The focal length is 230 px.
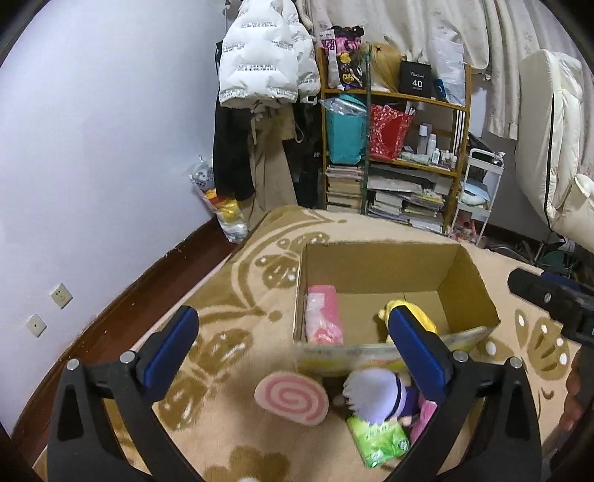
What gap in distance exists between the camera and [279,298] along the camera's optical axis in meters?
0.379

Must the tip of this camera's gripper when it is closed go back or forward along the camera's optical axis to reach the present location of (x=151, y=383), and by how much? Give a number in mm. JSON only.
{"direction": "back", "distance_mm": 77}

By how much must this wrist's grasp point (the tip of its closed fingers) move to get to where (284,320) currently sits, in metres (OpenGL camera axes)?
(-0.014, -0.087, -0.208)

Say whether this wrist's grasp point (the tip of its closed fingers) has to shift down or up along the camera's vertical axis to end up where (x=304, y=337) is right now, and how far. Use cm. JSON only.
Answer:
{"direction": "down", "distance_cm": 9.1}

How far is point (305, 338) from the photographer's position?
11.11 inches

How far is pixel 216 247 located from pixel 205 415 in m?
1.149

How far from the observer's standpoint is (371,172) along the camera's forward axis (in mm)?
1083

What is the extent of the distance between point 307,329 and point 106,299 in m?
1.026

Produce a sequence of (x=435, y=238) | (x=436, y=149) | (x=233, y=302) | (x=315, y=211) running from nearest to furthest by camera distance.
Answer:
(x=233, y=302)
(x=435, y=238)
(x=315, y=211)
(x=436, y=149)

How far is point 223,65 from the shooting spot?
1.996 feet

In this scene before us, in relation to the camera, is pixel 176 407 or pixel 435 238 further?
pixel 435 238

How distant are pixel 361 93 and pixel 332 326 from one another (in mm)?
980

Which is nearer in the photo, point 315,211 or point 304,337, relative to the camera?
point 304,337

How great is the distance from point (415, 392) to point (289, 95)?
2.901ft

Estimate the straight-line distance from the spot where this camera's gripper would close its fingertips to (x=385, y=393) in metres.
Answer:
0.158

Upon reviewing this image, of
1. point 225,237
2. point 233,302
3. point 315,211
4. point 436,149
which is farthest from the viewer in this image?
point 225,237

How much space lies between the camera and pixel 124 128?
68.0 centimetres

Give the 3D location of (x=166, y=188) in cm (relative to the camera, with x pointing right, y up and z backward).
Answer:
(-62.1, 26.0, -97.6)

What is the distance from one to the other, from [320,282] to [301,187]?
3.160 ft

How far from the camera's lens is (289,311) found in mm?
353

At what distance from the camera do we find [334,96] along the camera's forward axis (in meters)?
0.893

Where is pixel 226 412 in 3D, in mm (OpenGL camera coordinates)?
(-84, -214, -220)

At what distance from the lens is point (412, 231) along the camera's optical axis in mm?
521

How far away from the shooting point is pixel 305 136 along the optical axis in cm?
112.5

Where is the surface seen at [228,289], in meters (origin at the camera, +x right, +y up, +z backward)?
(-0.121, -0.088, -0.406)

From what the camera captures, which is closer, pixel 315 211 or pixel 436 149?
pixel 315 211

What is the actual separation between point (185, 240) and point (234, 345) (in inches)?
39.46
